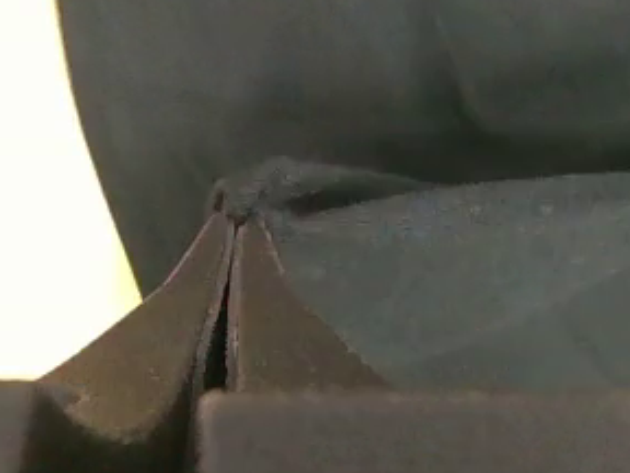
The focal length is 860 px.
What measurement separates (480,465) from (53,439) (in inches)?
0.77

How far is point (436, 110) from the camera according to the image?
8.47 inches

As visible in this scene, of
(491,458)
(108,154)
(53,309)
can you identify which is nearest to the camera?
(491,458)

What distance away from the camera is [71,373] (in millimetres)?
84

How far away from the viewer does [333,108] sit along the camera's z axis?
0.701 ft

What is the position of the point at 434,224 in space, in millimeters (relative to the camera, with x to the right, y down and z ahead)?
(29, -3, 216)

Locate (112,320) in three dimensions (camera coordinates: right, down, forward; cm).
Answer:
(-6.0, 2.4, 25.3)

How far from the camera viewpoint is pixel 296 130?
217 millimetres

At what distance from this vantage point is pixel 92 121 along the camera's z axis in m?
0.224

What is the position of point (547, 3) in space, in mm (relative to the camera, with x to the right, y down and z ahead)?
(56, -56, 203)

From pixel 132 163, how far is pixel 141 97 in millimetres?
18

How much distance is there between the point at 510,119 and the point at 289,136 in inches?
2.18

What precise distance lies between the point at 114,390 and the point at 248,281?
3.6 centimetres

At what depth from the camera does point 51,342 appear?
0.829ft

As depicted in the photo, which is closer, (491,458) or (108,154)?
(491,458)

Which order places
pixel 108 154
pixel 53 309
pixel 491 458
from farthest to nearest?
pixel 53 309 → pixel 108 154 → pixel 491 458

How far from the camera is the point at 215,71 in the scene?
0.211 meters

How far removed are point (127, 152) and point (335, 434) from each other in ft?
0.652

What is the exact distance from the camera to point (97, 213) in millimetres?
242

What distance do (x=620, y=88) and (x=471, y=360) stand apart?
77 mm

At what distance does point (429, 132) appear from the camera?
21.8 centimetres

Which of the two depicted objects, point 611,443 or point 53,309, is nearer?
point 611,443
